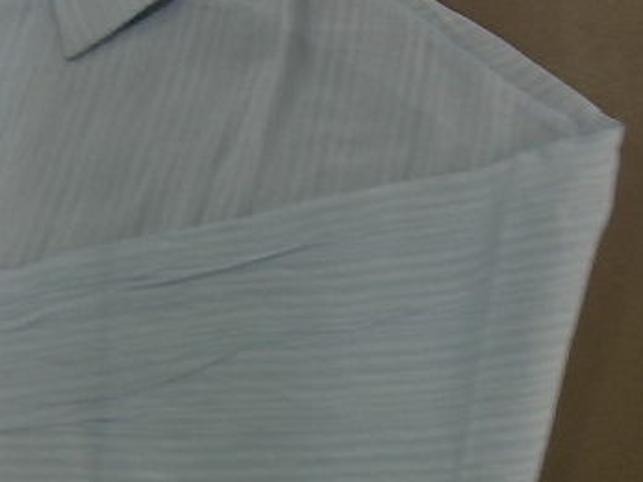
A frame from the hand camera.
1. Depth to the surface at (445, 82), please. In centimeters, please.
34.6
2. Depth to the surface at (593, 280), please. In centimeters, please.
34.0
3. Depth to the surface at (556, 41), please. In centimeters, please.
35.9
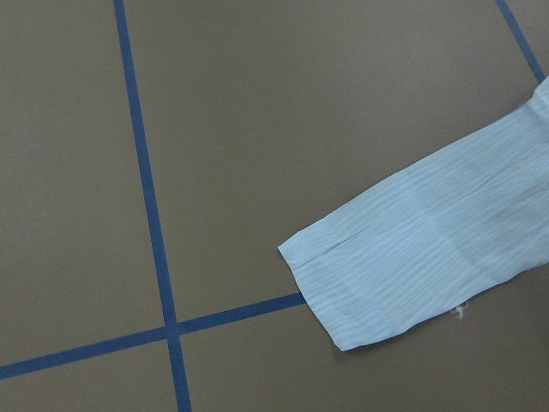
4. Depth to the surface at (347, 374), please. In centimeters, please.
31.8
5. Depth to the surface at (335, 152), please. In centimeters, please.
37.5
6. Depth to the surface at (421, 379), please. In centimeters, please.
31.7
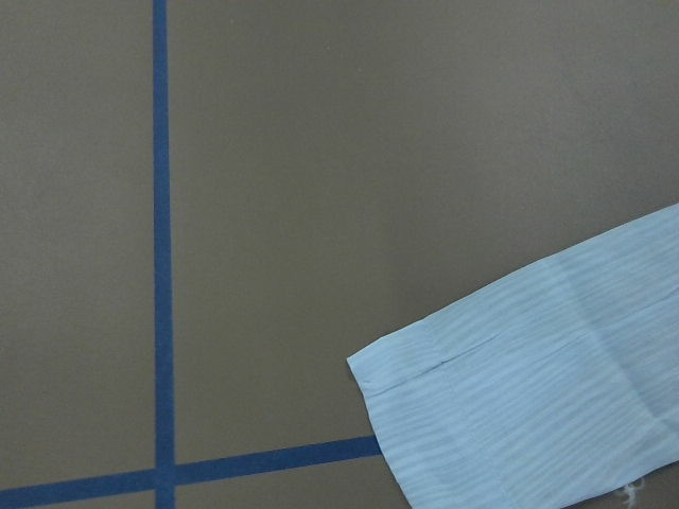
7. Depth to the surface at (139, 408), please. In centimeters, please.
26.4
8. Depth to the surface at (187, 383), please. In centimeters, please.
26.8
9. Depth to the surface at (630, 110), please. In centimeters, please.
32.9
